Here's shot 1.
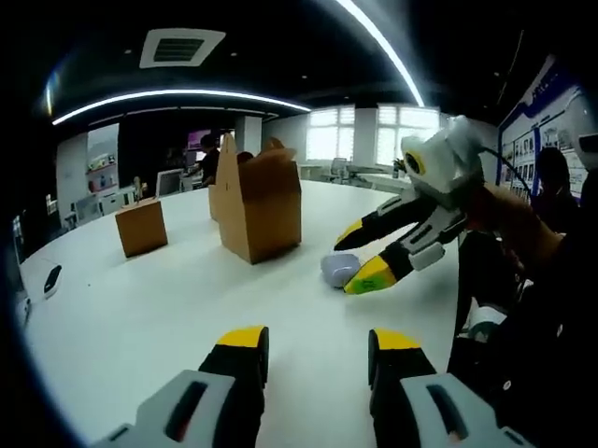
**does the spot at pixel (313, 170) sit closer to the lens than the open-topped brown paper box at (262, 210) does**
No.

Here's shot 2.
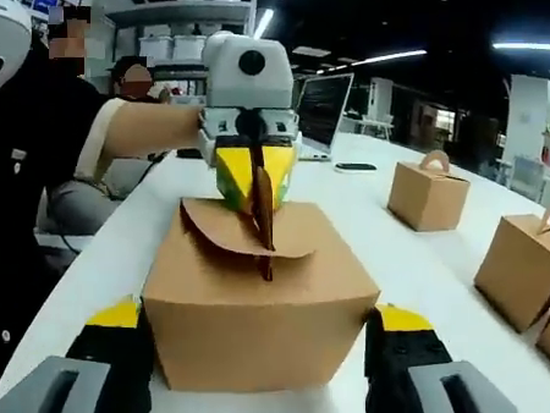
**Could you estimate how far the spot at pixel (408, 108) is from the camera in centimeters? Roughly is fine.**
472 centimeters.

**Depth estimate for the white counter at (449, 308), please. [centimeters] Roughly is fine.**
19 centimeters.

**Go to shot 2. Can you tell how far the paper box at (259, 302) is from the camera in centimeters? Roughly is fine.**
9 centimeters.

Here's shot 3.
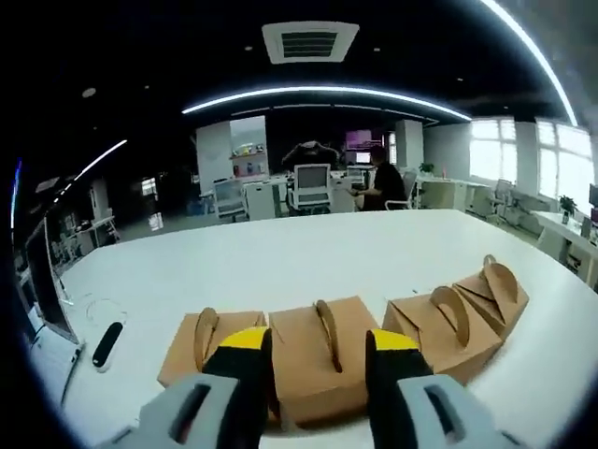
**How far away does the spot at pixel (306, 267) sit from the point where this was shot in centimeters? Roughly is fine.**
44 centimeters.

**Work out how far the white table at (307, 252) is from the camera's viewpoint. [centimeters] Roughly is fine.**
51 centimeters.

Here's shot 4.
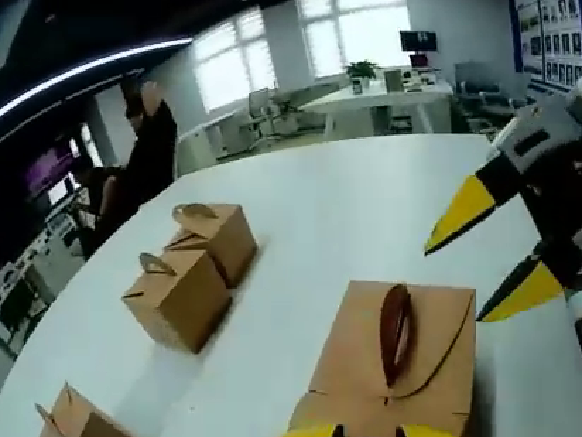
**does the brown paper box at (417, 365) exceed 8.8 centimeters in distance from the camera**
Yes.

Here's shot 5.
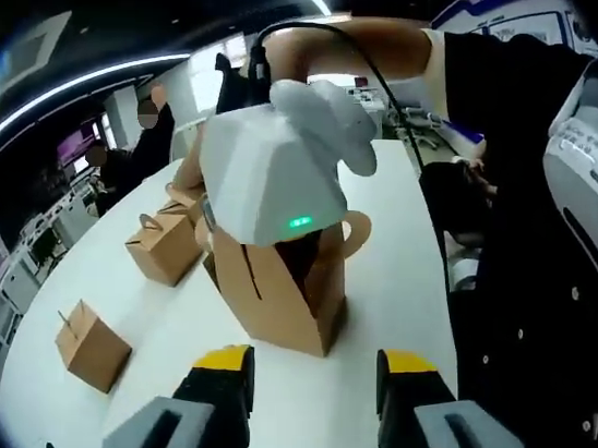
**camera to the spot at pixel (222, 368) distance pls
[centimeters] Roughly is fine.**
8 centimeters.

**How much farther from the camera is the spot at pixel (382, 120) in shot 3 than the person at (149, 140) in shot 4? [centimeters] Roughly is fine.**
321 centimeters.

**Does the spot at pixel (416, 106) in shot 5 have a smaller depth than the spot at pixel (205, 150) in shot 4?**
Yes.

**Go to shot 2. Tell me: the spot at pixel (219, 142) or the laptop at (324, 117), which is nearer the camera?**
The spot at pixel (219, 142).

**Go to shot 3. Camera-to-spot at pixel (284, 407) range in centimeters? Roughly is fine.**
11 centimeters.

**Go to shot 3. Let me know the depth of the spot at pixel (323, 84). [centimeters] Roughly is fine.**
277 centimeters.

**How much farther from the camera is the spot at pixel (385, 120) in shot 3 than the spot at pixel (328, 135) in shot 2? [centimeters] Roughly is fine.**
408 centimeters.

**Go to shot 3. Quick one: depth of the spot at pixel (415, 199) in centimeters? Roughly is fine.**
373 centimeters.

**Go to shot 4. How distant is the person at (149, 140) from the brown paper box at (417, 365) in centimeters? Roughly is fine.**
179 centimeters.

